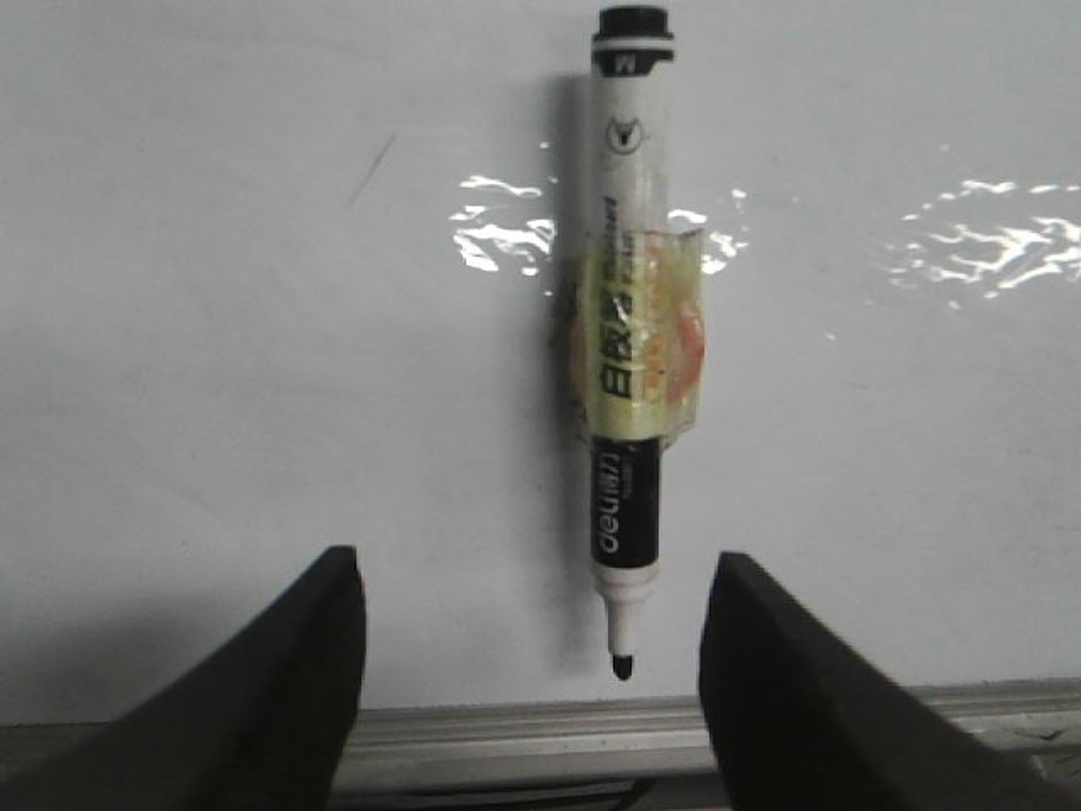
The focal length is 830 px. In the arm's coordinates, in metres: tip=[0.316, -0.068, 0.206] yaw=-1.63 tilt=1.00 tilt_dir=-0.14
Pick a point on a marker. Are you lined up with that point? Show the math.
Marker: pixel (632, 43)
Spot straight below the gripper: (467, 767)
Gap right in the picture: about 0.011 m
Gap up in the picture: about 0.095 m
Picture right, in the arm's axes = (cos(yaw), sin(yaw)) = (cos(-1.63), sin(-1.63)) = (-0.059, -0.998)
Picture up, in the arm's axes = (-sin(yaw), cos(yaw)) = (0.998, -0.059)
Move = gap right * picture right + gap up * picture up = 0.011 * (-0.059, -0.998) + 0.095 * (0.998, -0.059) = (0.094, -0.017) m
Goal = tip + move = (0.316, -0.068) + (0.094, -0.017) = (0.410, -0.085) m
Distance to move = sqrt(0.094^2 + (-0.017)^2) = 0.096 m
Lined up (within 0.02 m)? 0.096 >= 0.02, so no
